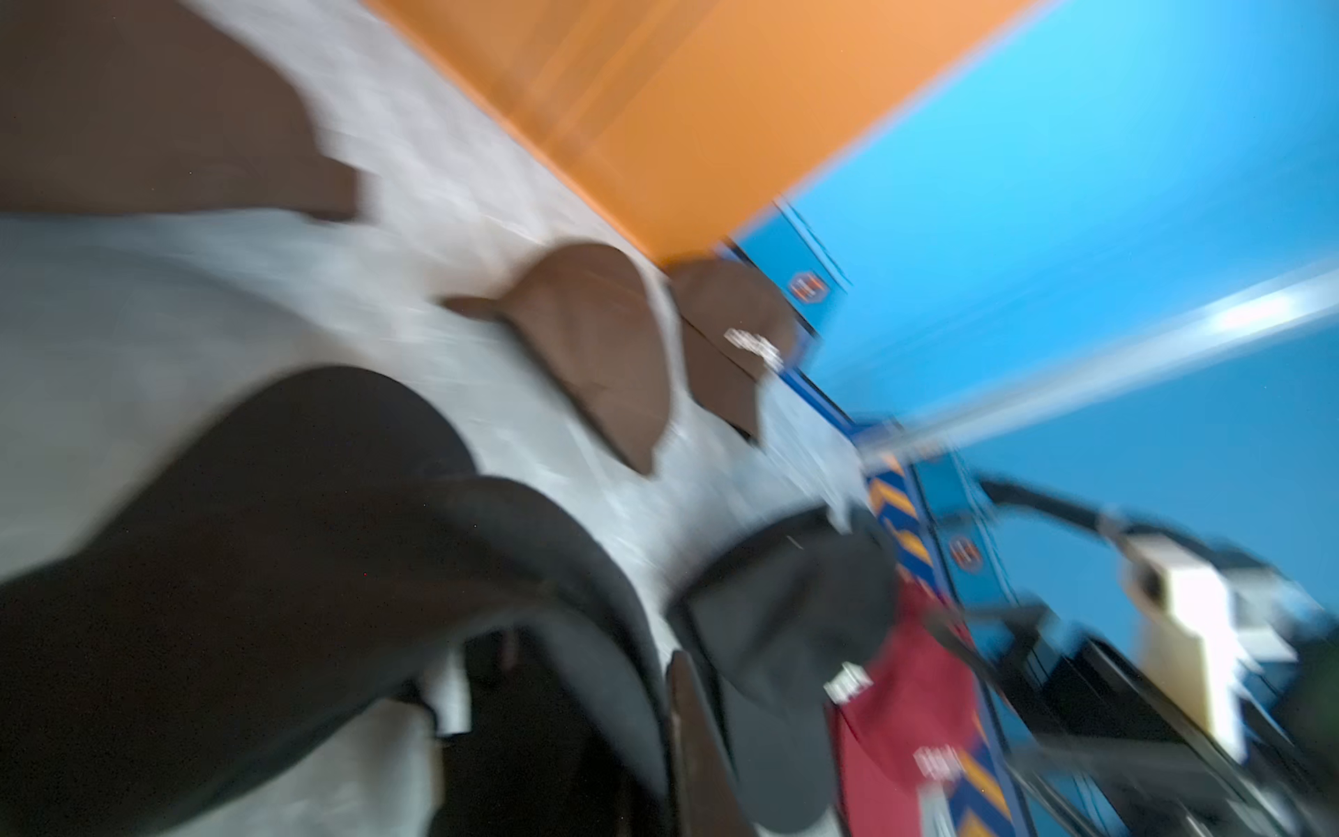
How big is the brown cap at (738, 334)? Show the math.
Actual size ~ 20.2 cm
Opposite edges: (724, 260), (758, 433)
Apparent size = sqrt((758 - 724)**2 + (433 - 260)**2) = 176 px
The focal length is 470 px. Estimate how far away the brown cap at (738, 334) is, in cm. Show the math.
Distance from the camera = focal length * actual size / apparent size = 470 * 20.2 / 176 = 53.9 cm
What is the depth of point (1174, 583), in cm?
23.5
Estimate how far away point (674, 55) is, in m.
0.419
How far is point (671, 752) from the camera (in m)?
0.069
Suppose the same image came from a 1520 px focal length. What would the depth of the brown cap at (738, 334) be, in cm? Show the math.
Distance from the camera = focal length * actual size / apparent size = 1520 * 20.2 / 176 = 174.5 cm
